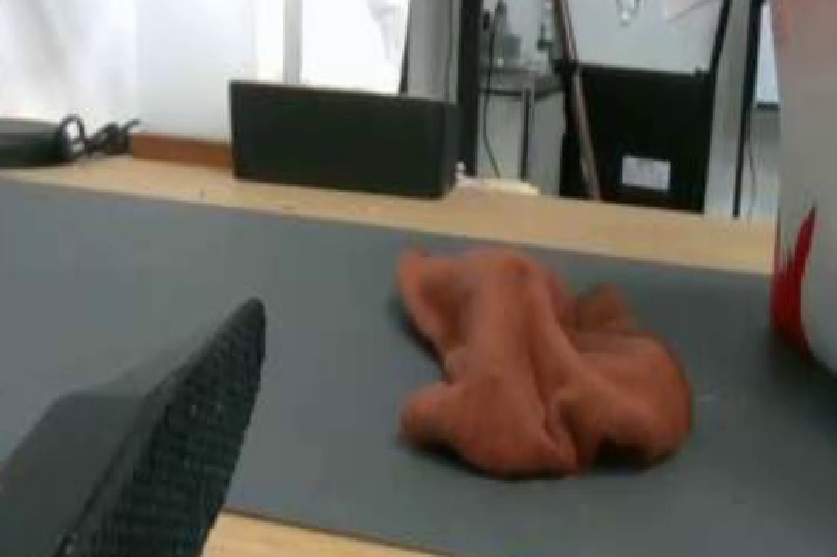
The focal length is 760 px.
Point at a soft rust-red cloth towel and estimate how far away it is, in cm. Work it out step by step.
Position in the image: (553, 376)
Edges: (443, 364), (673, 358)
Apparent size = √((673 − 443)² + (364 − 358)²) = 230 px
Real size ≈ 9.7 cm
Distance = focal length × real size / apparent size = 760 × 9.7 / 230 = 32.1 cm
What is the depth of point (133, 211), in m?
0.640
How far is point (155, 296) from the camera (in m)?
0.445
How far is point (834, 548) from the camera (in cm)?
25.7
